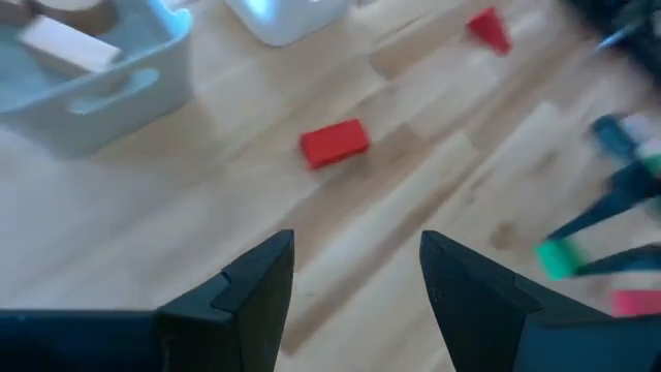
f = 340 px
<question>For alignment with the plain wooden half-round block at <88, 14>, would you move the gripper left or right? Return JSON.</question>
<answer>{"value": "left"}</answer>
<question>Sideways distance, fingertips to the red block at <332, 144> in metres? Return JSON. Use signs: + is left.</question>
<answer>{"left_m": 0.012}</answer>
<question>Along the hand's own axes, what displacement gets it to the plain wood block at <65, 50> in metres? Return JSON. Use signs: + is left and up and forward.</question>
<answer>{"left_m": 0.214, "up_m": 0.069, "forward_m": 0.176}</answer>
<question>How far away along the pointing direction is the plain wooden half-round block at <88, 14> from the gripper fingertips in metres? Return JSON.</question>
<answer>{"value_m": 0.208}</answer>
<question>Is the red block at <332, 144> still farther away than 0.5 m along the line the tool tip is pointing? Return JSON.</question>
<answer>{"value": false}</answer>
